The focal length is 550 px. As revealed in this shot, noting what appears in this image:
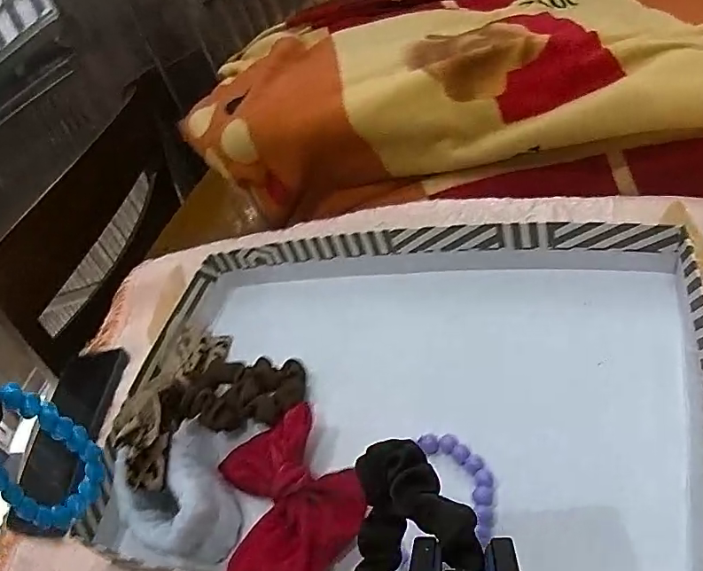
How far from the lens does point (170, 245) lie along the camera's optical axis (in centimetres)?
54.8

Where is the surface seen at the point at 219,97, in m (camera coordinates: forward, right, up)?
(0.449, -0.117, 0.166)

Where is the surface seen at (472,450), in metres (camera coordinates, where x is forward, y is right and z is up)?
(0.249, 0.058, -0.079)

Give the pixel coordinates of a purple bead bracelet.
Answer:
[481, 475]

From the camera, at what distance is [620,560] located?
184mm

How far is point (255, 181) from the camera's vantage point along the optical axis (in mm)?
417

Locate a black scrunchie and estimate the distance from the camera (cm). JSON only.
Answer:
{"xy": [419, 497], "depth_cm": 11.9}

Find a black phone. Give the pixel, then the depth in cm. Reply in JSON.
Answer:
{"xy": [89, 386], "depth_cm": 39.9}

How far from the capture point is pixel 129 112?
2.123ft

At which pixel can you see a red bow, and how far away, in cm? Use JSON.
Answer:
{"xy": [295, 497], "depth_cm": 24.3}

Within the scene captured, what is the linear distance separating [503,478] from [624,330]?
0.109 metres

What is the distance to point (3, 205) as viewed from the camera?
0.930 m

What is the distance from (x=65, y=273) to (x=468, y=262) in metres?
0.429

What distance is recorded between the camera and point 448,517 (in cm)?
11.1

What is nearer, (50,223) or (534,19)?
(534,19)

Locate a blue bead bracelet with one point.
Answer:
(47, 462)

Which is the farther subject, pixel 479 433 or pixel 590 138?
pixel 590 138

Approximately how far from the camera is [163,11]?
630mm

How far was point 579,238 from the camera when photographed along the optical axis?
0.296 m

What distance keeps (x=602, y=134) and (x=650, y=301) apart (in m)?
0.113

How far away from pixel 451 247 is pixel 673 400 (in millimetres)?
160

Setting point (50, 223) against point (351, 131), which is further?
point (50, 223)
